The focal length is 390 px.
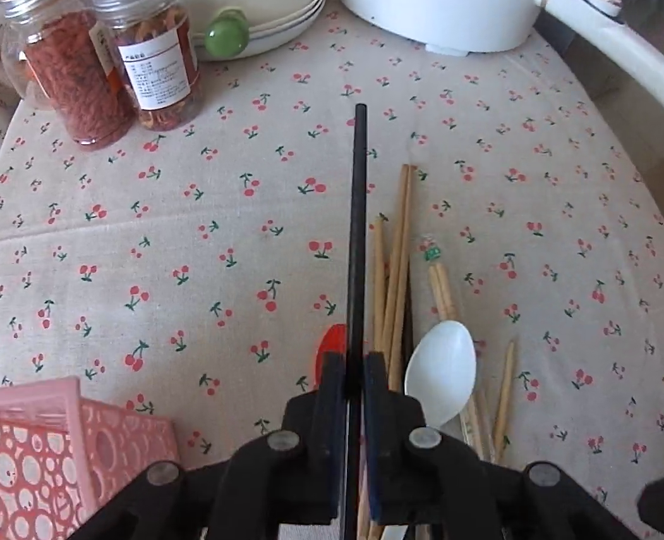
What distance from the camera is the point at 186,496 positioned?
0.220 feet

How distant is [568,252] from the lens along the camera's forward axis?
0.781ft

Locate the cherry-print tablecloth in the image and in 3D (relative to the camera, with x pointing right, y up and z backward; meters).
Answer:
(218, 248), at (-0.068, 0.013, -0.226)

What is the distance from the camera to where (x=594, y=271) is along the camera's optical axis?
0.763 ft

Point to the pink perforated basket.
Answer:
[41,463]

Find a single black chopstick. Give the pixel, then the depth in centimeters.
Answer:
(358, 261), 13.6 centimeters

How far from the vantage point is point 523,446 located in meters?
0.185

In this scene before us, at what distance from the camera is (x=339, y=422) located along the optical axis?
0.290ft

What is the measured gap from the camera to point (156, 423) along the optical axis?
0.163 m

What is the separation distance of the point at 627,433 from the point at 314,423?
231 mm

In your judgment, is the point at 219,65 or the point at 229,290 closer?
the point at 229,290

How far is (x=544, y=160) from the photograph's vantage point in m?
0.270

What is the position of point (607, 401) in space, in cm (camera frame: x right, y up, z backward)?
(17.6, -8.6, -19.4)

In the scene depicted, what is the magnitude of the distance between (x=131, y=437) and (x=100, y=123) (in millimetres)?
221

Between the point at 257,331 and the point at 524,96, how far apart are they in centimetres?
30.3

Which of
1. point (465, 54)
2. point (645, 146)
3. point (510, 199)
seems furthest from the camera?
point (645, 146)

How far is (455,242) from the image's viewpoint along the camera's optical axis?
0.778 ft

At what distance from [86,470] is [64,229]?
0.199 metres

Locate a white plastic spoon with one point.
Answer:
(442,368)

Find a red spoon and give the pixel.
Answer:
(335,343)

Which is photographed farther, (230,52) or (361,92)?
(361,92)

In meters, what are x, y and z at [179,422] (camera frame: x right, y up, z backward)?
(-0.082, -0.081, -0.186)
